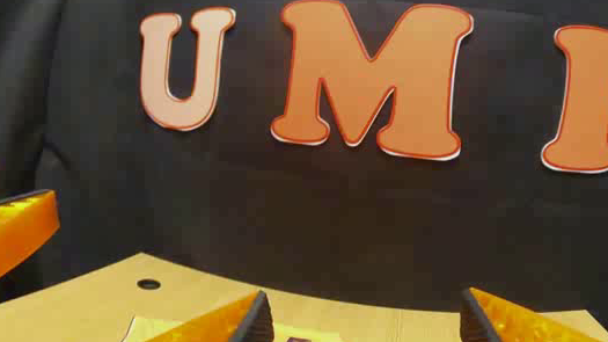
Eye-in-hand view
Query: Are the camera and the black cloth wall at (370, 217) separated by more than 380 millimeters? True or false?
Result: True
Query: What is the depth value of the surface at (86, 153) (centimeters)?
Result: 83.5 centimeters, roughly.
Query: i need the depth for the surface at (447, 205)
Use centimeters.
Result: Close to 63.5 centimeters.
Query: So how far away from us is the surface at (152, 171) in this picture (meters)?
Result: Somewhere near 0.838 meters.
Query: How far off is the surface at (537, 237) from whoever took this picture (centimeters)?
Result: About 59.2 centimeters from the camera.
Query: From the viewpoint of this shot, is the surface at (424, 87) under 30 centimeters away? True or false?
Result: False
